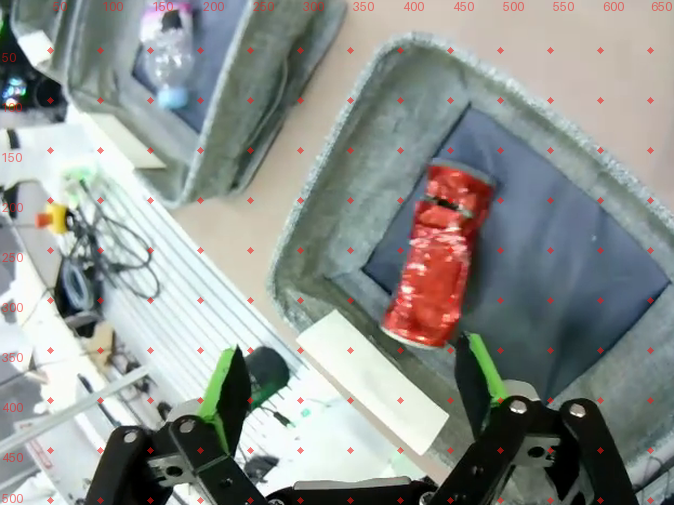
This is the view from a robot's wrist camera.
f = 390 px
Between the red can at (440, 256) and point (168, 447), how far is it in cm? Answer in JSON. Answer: {"value_cm": 20.0}
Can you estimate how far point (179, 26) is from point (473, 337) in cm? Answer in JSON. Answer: {"value_cm": 40.3}
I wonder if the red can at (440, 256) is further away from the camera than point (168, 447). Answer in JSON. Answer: {"value": true}
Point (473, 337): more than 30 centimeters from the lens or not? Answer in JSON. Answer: {"value": false}
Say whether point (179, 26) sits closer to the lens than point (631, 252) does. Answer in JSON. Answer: {"value": false}
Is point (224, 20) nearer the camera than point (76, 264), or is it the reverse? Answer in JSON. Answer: {"value": "point (224, 20)"}
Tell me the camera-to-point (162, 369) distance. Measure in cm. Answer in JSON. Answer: {"value_cm": 77.8}
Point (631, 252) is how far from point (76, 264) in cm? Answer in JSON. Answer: {"value_cm": 98.7}
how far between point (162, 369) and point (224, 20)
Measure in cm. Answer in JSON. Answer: {"value_cm": 70.6}
